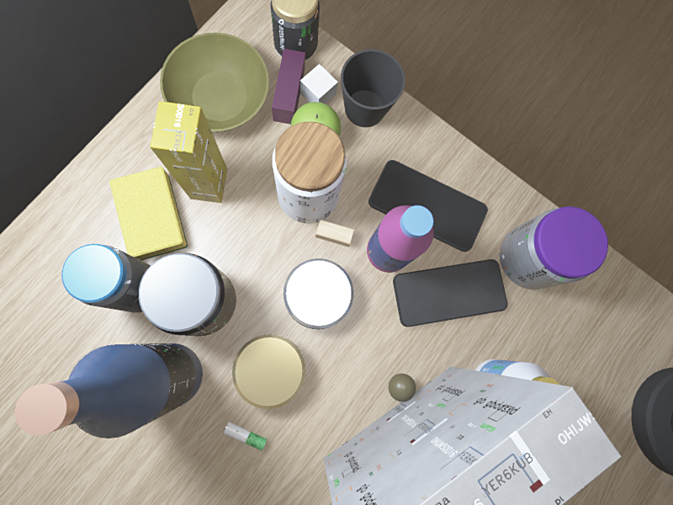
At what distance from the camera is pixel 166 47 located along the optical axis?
38.48 inches

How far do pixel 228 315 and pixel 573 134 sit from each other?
4.432 ft

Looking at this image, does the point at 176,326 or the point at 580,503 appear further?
the point at 580,503

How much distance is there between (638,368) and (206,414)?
550 millimetres

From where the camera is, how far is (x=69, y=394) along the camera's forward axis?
0.307 metres

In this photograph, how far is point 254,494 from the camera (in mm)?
576

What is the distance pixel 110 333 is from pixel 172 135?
274mm

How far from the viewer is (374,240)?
22.33 inches

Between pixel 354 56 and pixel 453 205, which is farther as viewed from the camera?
pixel 453 205

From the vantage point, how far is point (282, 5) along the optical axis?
581 millimetres

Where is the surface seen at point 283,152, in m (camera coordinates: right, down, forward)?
(-0.053, -0.101, 0.499)

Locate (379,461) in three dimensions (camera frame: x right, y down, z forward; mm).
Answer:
(40, 191, 449)

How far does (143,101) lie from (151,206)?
158mm

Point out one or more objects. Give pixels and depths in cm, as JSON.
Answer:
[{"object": "phone", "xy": [436, 196], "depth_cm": 64.8}, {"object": "block", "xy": [318, 86], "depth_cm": 63.6}, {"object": "jar", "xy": [104, 277], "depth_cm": 47.0}]

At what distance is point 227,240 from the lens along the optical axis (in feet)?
2.057

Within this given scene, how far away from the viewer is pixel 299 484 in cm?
58.2

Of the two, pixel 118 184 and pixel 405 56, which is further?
pixel 405 56

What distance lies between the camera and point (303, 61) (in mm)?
635
